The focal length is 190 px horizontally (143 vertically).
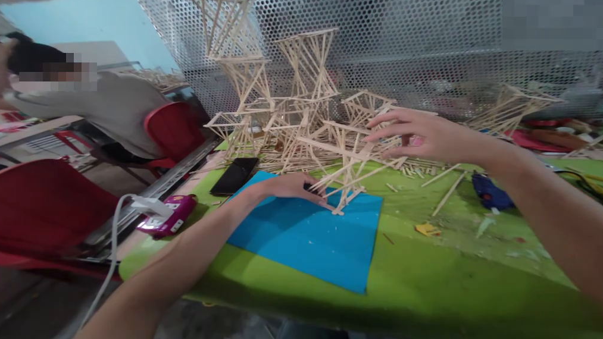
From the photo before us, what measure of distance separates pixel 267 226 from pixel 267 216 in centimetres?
2.6

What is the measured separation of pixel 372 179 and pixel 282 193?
0.709ft

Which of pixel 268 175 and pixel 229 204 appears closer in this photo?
pixel 229 204

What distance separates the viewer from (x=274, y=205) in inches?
15.41

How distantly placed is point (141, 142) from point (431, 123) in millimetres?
1434

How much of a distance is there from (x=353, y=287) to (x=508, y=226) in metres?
0.291

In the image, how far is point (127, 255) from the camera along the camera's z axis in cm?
33.3

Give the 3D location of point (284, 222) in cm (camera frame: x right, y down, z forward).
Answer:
(-3.1, 13.1, 35.4)

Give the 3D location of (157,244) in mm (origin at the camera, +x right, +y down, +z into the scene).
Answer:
(-257, 178, 345)

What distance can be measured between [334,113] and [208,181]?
0.495 metres

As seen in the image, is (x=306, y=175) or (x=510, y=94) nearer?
(x=306, y=175)

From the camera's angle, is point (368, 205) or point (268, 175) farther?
point (268, 175)

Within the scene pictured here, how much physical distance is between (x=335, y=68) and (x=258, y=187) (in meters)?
0.529

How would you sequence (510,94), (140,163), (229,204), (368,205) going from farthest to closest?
(140,163) > (510,94) > (368,205) > (229,204)

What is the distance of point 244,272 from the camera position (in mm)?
290

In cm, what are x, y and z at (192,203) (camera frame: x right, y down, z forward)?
(-23.2, 9.4, 40.5)

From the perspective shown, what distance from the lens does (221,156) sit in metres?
0.576

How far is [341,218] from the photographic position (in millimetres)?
352

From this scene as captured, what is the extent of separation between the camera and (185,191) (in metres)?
0.464

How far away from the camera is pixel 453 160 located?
0.767 feet

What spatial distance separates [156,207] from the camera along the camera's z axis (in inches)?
13.16

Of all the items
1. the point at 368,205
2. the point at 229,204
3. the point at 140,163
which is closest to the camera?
the point at 229,204

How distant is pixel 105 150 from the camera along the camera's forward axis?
1423 millimetres
